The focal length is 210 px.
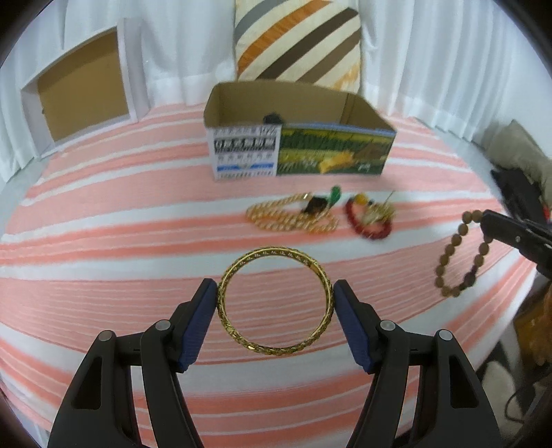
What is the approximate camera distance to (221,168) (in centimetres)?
26.9

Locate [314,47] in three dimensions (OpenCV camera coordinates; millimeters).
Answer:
(110, -490, 414)

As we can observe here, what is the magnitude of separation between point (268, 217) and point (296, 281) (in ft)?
0.272

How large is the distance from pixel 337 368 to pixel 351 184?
9.78 inches

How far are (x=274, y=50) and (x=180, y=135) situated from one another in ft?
1.098

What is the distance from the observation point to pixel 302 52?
41.9 centimetres

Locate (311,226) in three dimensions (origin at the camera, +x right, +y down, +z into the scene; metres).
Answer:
(0.041, -0.001, 0.237)

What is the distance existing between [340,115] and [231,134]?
31.1cm

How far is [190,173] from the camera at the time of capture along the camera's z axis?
290mm

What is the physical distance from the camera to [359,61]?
0.470 m

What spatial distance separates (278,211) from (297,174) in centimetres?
8.2

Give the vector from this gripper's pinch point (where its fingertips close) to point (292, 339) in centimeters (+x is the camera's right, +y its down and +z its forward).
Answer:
(1.6, 5.8, 2.8)

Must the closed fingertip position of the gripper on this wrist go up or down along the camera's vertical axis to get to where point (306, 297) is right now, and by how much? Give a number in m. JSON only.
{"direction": "down", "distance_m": 0.029}

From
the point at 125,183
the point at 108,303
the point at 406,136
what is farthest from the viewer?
the point at 406,136

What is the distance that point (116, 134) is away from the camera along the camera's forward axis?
39.3cm

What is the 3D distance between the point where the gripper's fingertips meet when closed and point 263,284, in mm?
63

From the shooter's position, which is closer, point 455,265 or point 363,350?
point 363,350

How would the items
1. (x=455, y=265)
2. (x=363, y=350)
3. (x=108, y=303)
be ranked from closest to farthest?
(x=363, y=350) < (x=108, y=303) < (x=455, y=265)

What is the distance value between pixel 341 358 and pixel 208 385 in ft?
0.362

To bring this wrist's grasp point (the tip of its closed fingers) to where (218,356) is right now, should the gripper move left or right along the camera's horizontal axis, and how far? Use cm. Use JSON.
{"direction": "left", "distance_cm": 4.4}

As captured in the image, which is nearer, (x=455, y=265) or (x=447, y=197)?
(x=455, y=265)

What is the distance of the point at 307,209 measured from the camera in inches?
9.72

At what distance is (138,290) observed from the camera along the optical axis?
6.78 inches

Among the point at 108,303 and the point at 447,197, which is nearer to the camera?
the point at 108,303

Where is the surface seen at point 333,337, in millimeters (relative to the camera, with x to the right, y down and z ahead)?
(51, 94, 161)

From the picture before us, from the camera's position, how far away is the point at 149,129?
397 millimetres

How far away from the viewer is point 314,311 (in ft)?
0.579
